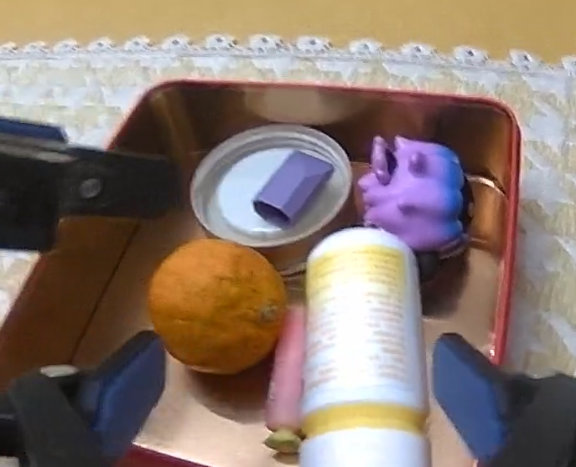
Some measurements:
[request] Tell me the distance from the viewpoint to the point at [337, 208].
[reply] The camera is 27.7 cm from the point at [337, 208].
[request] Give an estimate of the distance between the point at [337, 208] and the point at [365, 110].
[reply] Looks like 5.2 cm.
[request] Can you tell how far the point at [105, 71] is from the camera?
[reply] Depth: 44.2 cm.
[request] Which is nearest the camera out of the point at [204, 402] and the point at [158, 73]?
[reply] The point at [204, 402] is the nearer one.
